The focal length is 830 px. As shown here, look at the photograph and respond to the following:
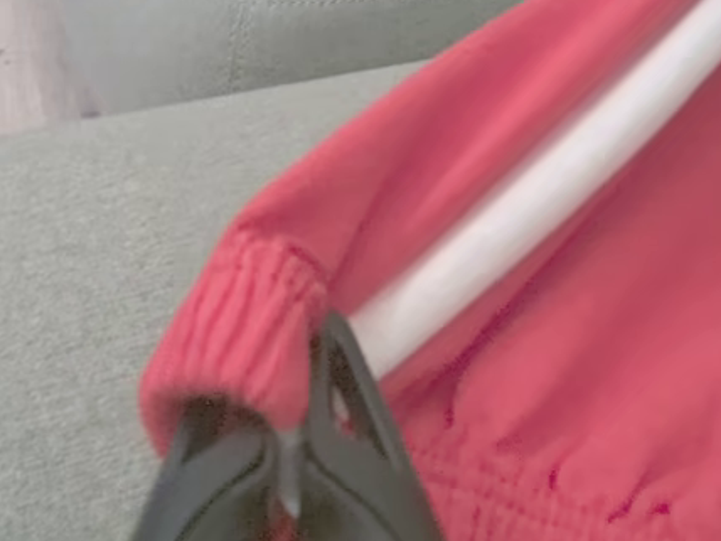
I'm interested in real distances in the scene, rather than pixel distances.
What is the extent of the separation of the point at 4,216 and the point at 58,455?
99 mm

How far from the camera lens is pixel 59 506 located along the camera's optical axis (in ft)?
0.558

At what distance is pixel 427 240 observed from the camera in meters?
0.130

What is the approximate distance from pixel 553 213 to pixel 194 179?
0.157 meters

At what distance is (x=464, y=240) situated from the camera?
0.130 m

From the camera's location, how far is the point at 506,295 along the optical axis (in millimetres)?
137

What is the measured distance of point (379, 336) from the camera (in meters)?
0.120

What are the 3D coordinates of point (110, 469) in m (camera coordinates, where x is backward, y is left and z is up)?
(-0.177, 0.055, -0.044)

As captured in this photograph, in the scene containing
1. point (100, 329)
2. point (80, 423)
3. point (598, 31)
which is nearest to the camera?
point (598, 31)

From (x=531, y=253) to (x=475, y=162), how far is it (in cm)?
1.7

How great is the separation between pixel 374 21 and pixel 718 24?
362 mm

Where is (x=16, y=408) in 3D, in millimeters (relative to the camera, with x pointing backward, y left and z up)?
(-189, 82, -33)

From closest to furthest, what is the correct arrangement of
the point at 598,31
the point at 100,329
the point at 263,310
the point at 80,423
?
1. the point at 263,310
2. the point at 598,31
3. the point at 80,423
4. the point at 100,329

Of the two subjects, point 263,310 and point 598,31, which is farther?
point 598,31

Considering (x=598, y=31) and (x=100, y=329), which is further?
(x=100, y=329)

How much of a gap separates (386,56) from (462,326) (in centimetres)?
40.9

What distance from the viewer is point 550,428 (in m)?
0.136

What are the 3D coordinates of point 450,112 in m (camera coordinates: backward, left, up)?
(-0.138, -0.015, 0.026)

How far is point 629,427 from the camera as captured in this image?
0.136m

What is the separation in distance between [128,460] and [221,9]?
0.365m

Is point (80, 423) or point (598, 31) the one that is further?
point (80, 423)

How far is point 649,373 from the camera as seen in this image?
5.76 inches

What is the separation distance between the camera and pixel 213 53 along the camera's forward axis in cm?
49.0
